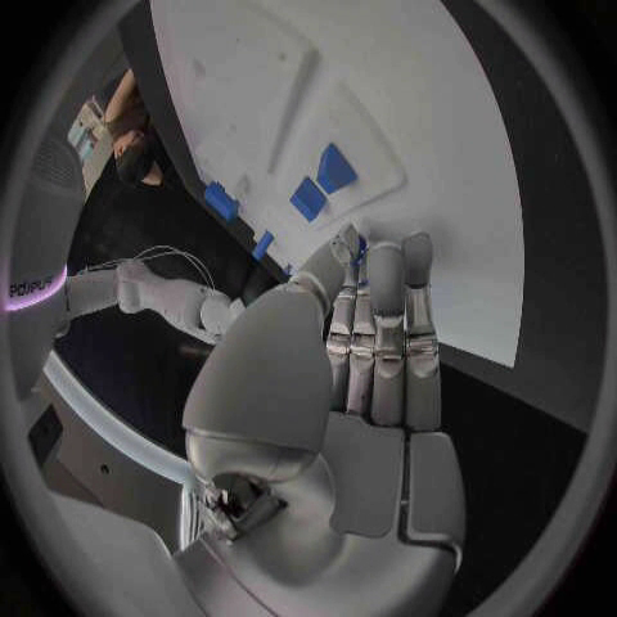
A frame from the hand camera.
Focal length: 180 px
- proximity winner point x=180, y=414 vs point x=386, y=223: point x=386, y=223
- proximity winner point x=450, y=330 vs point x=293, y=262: point x=450, y=330
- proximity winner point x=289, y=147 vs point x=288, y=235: point x=289, y=147
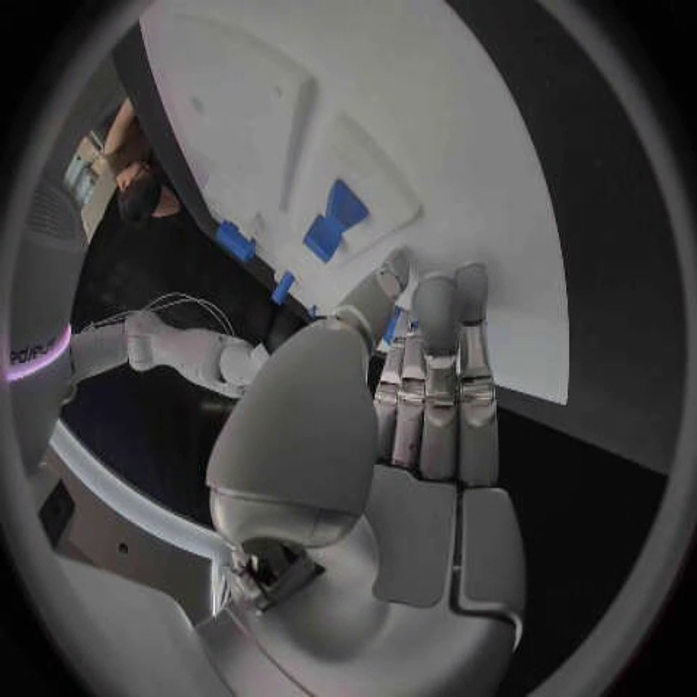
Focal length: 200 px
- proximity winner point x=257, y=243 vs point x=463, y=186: point x=463, y=186
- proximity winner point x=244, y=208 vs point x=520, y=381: point x=520, y=381
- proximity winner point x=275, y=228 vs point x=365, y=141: point x=365, y=141
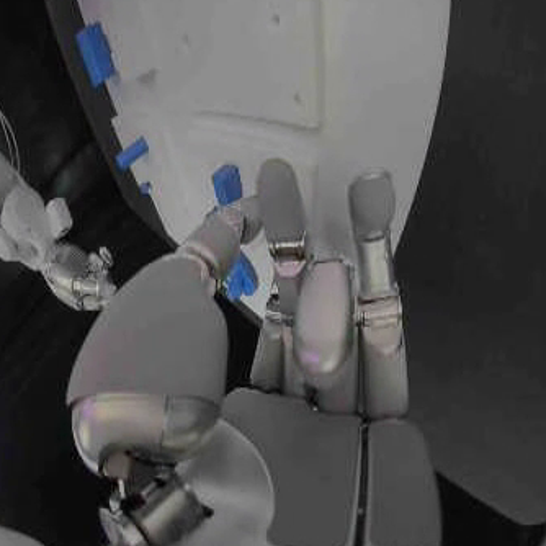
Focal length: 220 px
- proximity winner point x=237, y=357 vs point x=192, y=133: point x=192, y=133
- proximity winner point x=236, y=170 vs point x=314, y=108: point x=314, y=108
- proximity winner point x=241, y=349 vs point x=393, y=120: point x=393, y=120
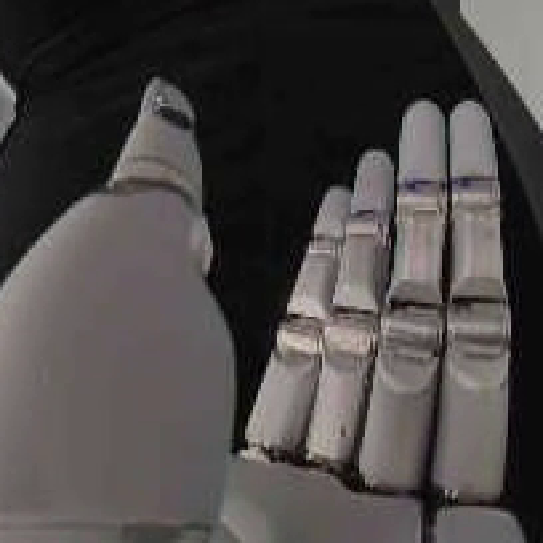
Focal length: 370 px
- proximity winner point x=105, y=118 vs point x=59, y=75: point x=105, y=118
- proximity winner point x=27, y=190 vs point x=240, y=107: point x=240, y=107
